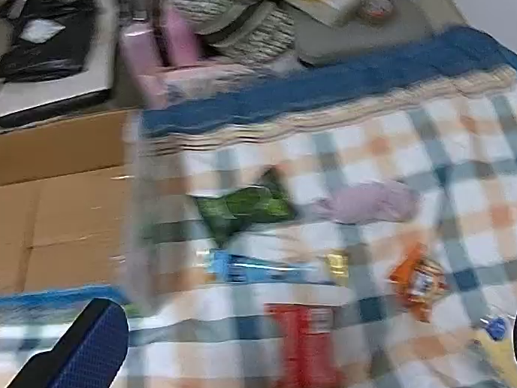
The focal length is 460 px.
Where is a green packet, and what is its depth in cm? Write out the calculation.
Position in the image: (246, 208)
Edge pixels: (204, 224), (287, 191)
Size in the image = sqrt((287 - 204)**2 + (224 - 191)**2) = 89 px
Real size ~ 12.0 cm
Depth = focal length * real size / size in the image = 460 * 12.0 / 89 = 62.0 cm
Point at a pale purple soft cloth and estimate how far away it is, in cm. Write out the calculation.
Position in the image: (370, 202)
Edge pixels: (312, 206), (417, 200)
Size in the image = sqrt((417 - 312)**2 + (206 - 200)**2) = 105 px
Real size ~ 14.0 cm
Depth = focal length * real size / size in the image = 460 * 14.0 / 105 = 61.3 cm
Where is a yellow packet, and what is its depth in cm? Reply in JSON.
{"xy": [497, 355], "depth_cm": 45.7}
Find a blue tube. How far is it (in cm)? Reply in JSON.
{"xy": [268, 266], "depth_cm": 56.6}
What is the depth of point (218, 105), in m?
0.739
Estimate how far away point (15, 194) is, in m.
0.632
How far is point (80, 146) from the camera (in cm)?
61.4
